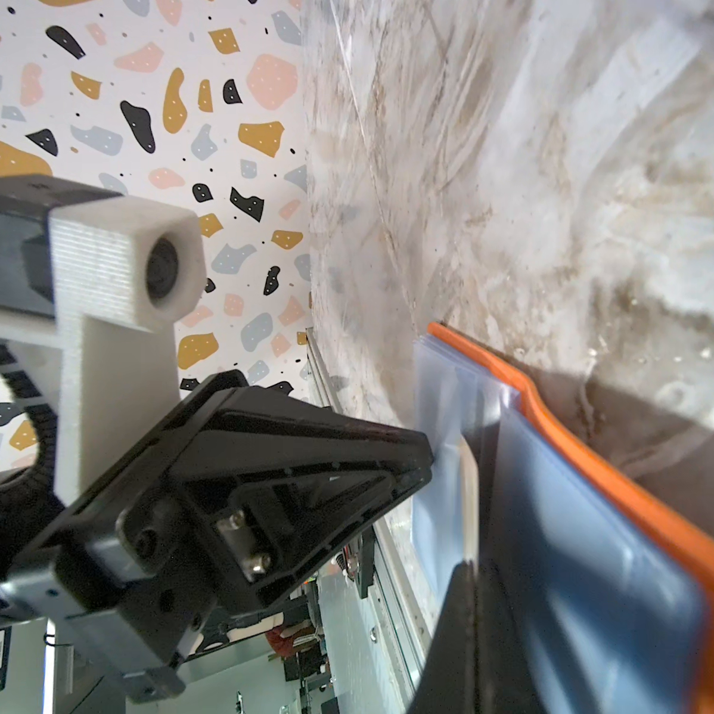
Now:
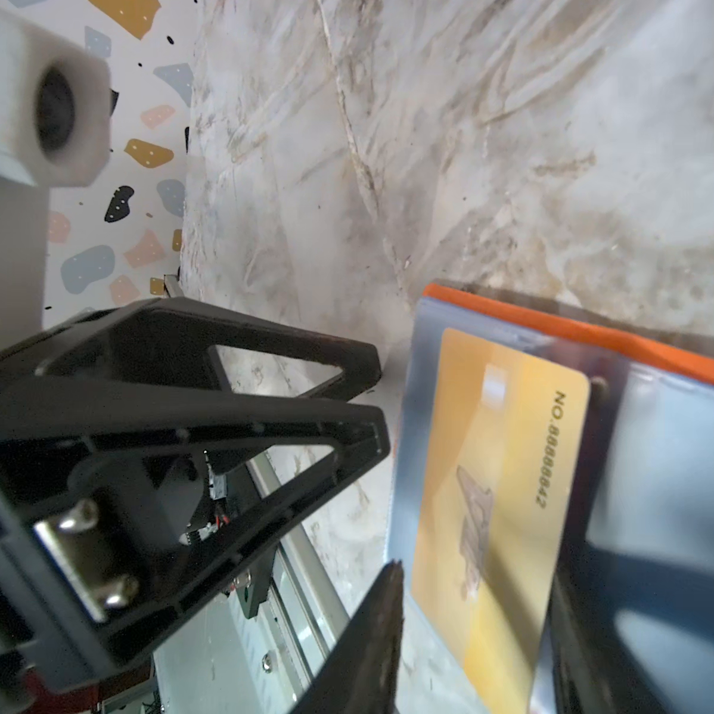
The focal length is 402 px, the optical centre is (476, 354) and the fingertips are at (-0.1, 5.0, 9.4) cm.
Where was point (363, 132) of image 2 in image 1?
[386, 205]
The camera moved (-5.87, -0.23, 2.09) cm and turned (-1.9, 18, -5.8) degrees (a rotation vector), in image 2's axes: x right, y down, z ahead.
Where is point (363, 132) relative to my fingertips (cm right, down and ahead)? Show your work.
In image 1: (386, 205)
Lens distortion: small
With the camera's turn undone = (386, 205) rotated by (1.9, -18, 5.8) degrees = (256, 153)
Shift in x = 256 - 363 = -107 px
Pixels from centre = 256 - 476 = -220 px
Depth = (focal length · move right - pixels from centre · move ahead) / shift = (402 · (-5.87) - (-220) · 2.09) / (-107) = (-2359.74 - (-459.8)) / (-107) = -1899.94 / (-107) = 17.8 cm
Right of the camera ≈ -5.0 cm
Down from the camera ≈ -9.2 cm
Offset = (right, down, depth) - fingertips = (-5.0, -9.2, 17.8) - (-0.1, 5.0, 9.4) = (-4.9, -14.2, 8.4) cm
Between the fingers? no
